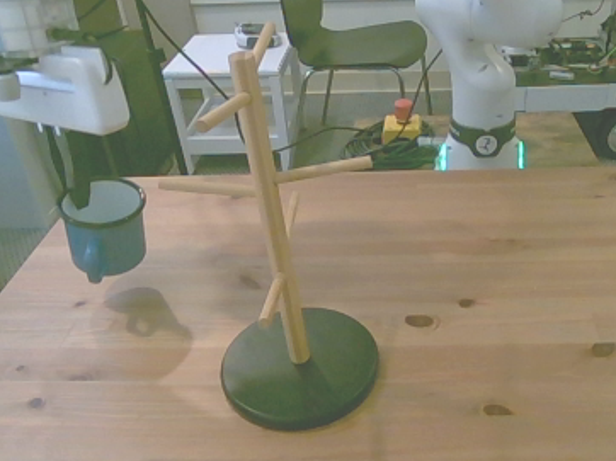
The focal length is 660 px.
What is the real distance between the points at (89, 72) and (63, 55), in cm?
3.0
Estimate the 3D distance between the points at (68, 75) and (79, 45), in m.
0.031
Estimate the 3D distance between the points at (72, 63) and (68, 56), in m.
0.007
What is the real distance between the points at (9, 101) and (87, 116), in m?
0.122
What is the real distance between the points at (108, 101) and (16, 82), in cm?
11.8
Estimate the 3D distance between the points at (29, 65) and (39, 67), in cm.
1.6
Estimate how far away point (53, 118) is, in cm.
65.6
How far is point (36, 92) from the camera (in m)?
0.652
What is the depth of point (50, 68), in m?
0.626
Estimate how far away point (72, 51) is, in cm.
60.6
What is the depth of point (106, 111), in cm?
62.4
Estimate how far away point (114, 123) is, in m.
0.638
